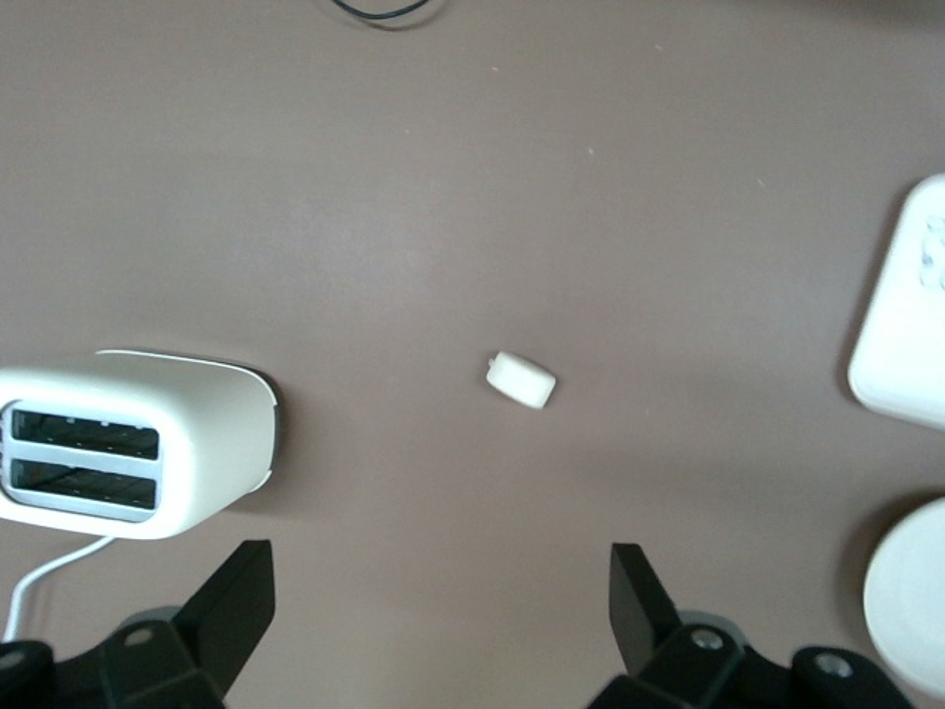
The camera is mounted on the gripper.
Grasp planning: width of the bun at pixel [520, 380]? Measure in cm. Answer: The bun at pixel [520, 380]: about 4.0 centimeters.
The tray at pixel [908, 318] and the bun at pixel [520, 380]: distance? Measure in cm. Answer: About 37.2 centimeters.
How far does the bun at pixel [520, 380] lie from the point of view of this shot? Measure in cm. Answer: Around 55.2 centimeters.
